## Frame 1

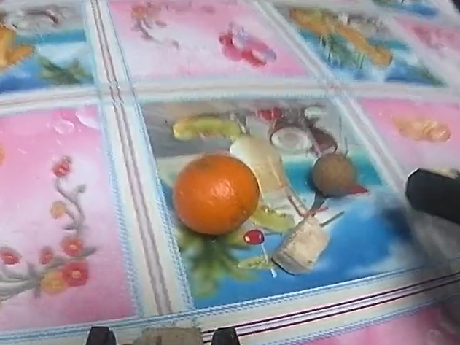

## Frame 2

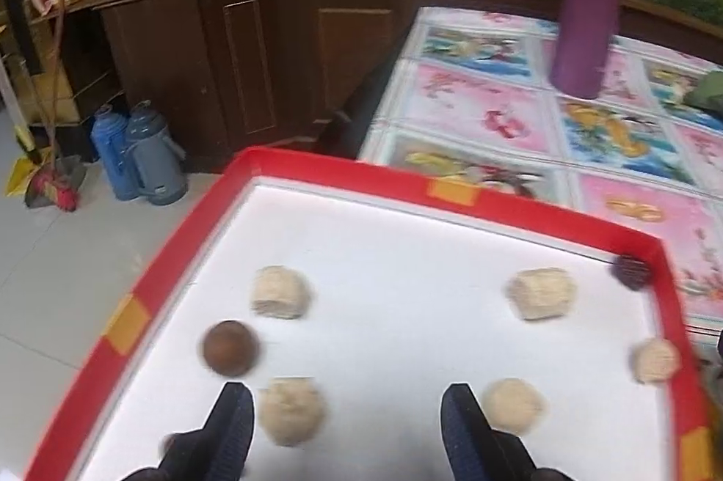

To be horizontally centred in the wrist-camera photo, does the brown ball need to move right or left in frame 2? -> right
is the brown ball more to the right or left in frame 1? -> right
